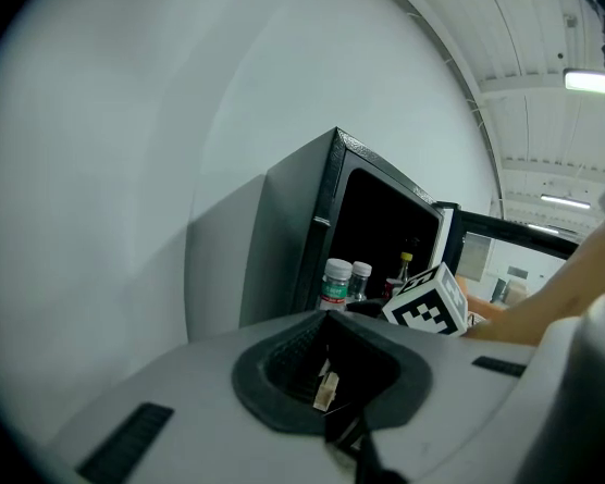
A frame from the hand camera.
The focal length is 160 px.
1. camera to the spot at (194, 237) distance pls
44.2 centimeters
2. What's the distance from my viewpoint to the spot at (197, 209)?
42.6 centimeters
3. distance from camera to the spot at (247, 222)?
49.4 centimeters
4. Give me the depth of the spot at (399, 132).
64.2 centimeters
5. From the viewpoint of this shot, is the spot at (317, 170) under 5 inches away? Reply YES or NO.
NO
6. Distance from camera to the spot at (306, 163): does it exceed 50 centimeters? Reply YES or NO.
NO
